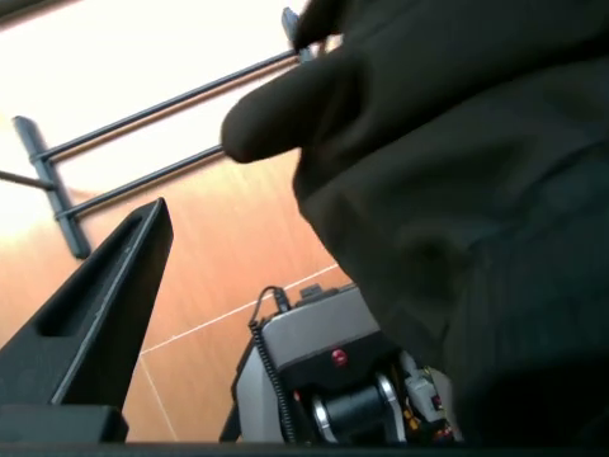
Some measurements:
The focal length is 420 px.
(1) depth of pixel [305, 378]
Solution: 32.4 inches
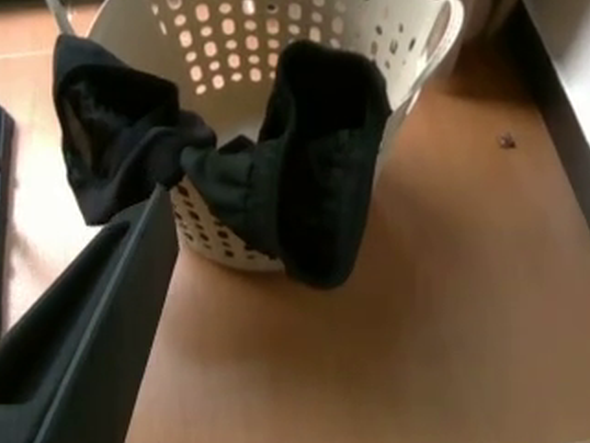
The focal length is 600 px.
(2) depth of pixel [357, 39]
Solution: 32.7 inches
